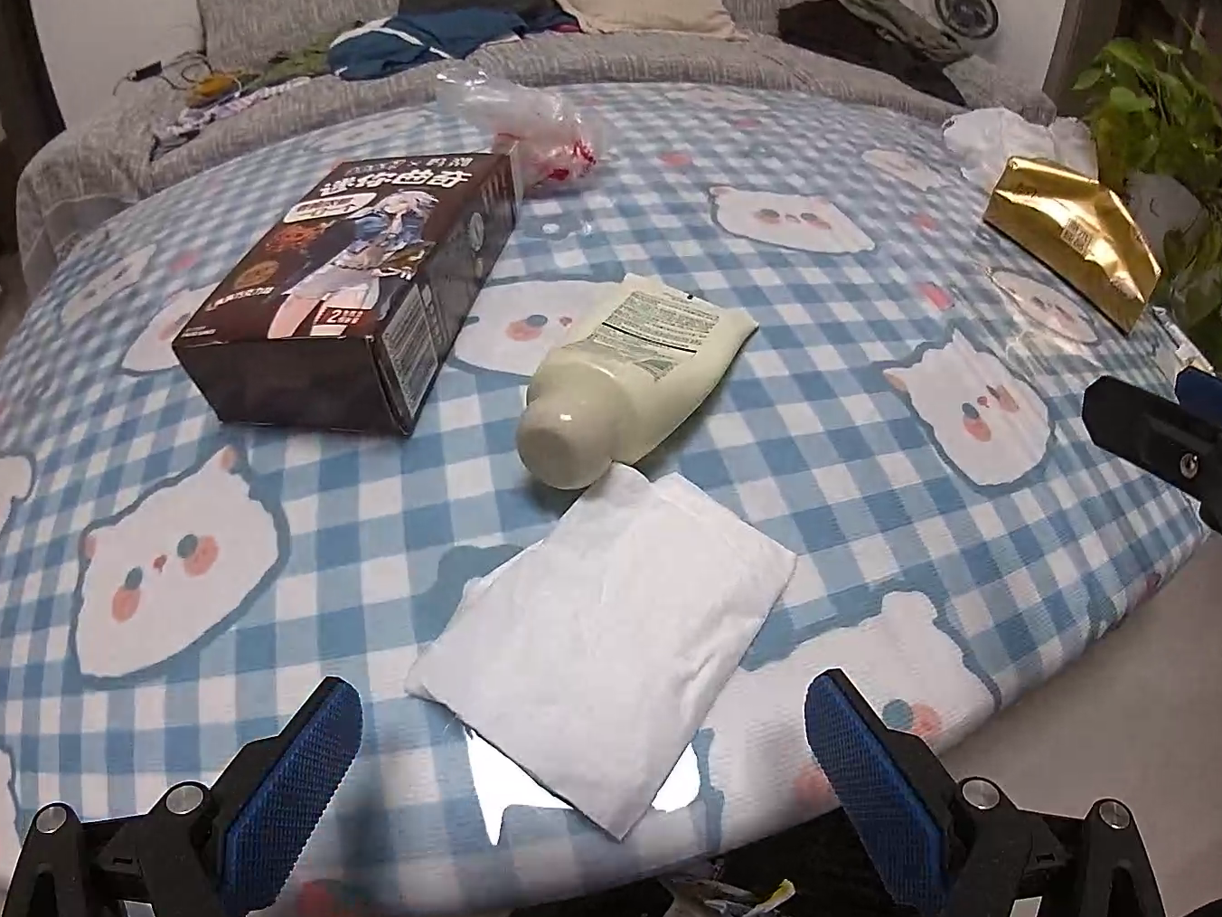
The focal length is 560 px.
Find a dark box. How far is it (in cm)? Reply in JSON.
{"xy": [338, 320], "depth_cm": 14.8}
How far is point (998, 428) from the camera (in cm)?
19.1
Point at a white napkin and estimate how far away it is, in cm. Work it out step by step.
Location: (594, 650)
Edges: (512, 560), (713, 702)
Size in the image = √((713 − 512)² + (702 − 560)²) = 246 px
Real size ≈ 6.3 cm
Depth = focal length × real size ÷ size in the image = 560 × 6.3 ÷ 246 = 14.3 cm
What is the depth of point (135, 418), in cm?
19.6
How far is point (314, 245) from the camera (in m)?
0.17
